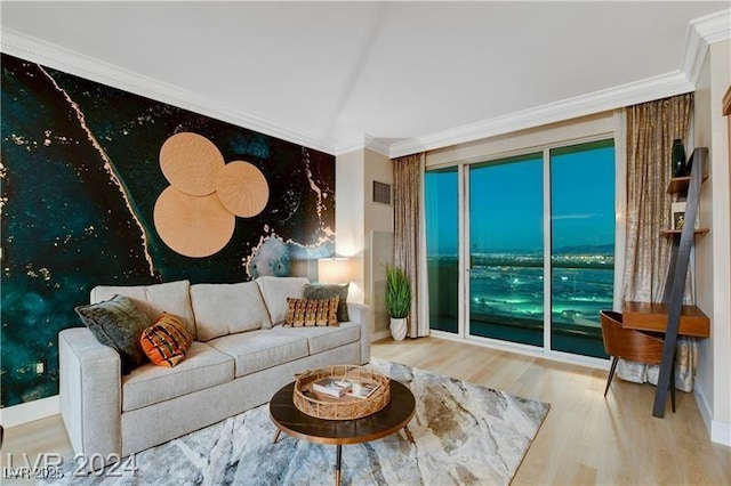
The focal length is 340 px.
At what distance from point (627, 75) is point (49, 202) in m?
4.70

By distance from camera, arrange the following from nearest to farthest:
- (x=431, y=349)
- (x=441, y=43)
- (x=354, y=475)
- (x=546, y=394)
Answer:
1. (x=354, y=475)
2. (x=441, y=43)
3. (x=546, y=394)
4. (x=431, y=349)

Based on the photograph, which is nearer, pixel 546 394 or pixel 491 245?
pixel 546 394

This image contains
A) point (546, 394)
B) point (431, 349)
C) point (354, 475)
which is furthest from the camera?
point (431, 349)

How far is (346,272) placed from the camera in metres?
4.21

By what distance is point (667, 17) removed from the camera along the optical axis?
218 centimetres

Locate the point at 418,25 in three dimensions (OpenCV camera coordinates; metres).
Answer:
(0.35, -1.42, 2.22)

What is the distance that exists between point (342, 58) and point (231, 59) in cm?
86

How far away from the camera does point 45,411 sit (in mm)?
2443

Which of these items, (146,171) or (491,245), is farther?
(491,245)

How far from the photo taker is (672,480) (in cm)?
181

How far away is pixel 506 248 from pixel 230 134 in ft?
11.6

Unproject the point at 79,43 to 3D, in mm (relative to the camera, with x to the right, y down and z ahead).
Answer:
(-2053, -1430, 2445)

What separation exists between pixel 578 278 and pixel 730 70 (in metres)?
2.27

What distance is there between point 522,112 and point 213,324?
3714mm

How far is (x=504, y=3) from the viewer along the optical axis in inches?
80.0

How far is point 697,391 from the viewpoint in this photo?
2715 millimetres

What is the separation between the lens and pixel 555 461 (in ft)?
6.51

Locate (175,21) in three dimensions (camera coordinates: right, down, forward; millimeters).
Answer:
(-1225, -1431, 2195)

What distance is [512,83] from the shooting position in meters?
3.01

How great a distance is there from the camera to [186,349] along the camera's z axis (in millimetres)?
2430

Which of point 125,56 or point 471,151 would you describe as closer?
point 125,56

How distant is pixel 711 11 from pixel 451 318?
377 centimetres
